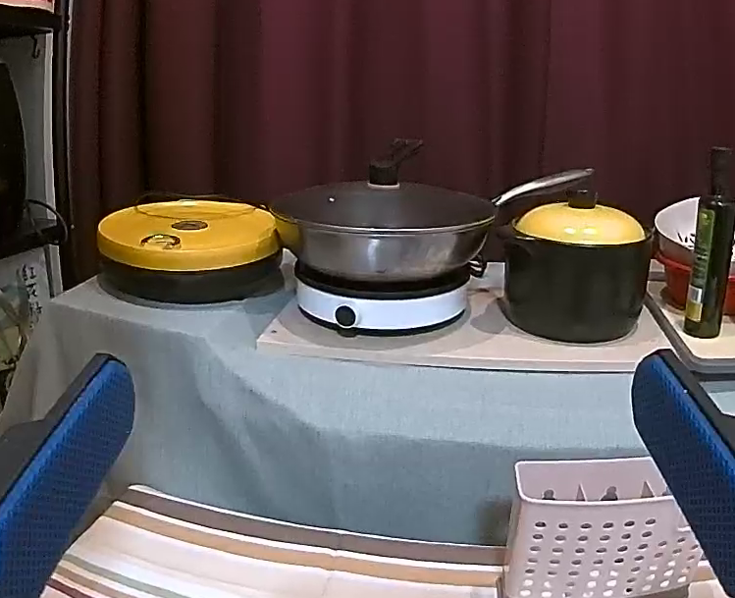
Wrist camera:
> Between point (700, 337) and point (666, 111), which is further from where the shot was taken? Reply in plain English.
Probably point (666, 111).
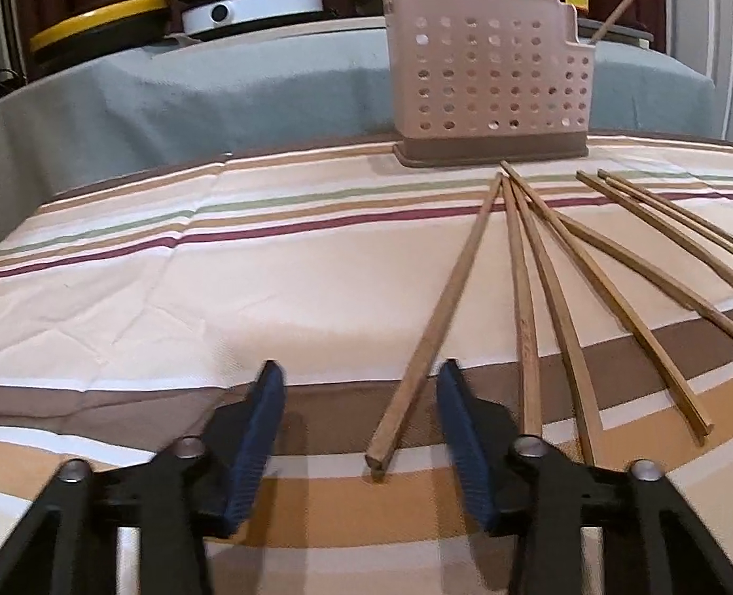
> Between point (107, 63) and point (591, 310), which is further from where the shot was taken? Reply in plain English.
Probably point (107, 63).
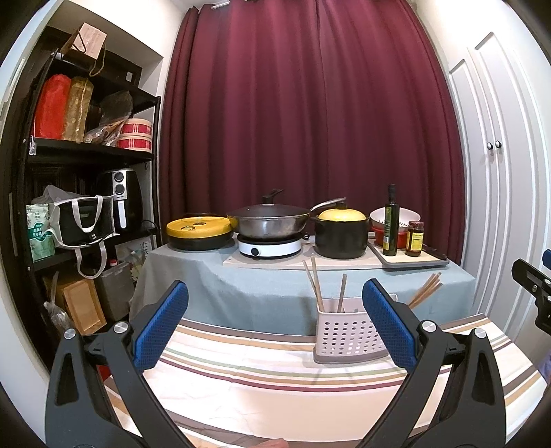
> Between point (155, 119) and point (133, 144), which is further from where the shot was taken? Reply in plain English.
Probably point (155, 119).
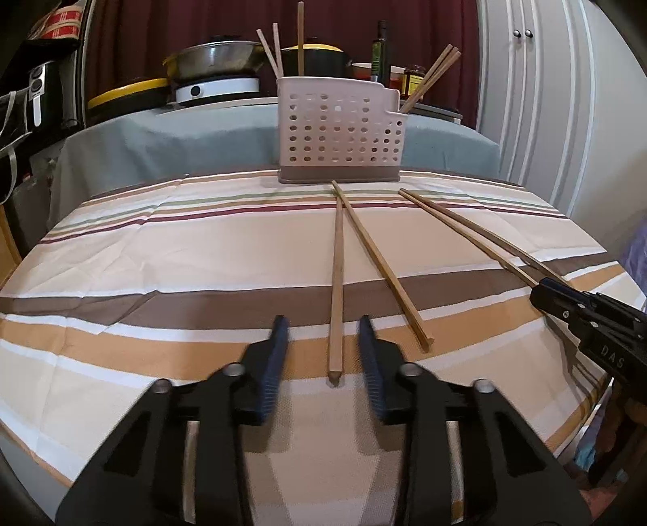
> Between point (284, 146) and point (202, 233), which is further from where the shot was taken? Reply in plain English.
Probably point (284, 146).
